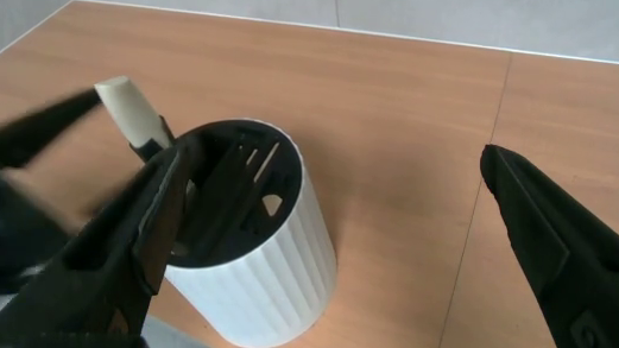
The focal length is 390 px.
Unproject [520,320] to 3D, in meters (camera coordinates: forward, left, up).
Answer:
(0.368, -0.199, -0.138)

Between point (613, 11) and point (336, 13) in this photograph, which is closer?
point (613, 11)

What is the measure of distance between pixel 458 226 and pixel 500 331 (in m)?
0.116

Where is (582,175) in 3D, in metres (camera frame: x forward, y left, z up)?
(0.450, -0.318, -0.001)

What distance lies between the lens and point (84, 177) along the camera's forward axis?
1.953 ft

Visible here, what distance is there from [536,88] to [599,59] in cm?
9.5

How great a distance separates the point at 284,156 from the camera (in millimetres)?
349

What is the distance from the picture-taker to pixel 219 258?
289 millimetres

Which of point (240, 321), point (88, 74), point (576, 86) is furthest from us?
point (88, 74)

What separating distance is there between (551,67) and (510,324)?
0.379 meters

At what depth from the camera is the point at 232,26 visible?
785mm

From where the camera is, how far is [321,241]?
379 mm

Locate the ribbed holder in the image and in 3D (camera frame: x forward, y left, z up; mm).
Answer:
[270,272], at (317, 32, -79)

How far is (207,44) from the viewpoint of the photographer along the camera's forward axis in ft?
2.489

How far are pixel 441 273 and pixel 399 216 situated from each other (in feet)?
0.265

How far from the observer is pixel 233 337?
380 mm

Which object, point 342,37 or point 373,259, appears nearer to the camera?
point 373,259

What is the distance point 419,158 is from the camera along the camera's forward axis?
0.509 m
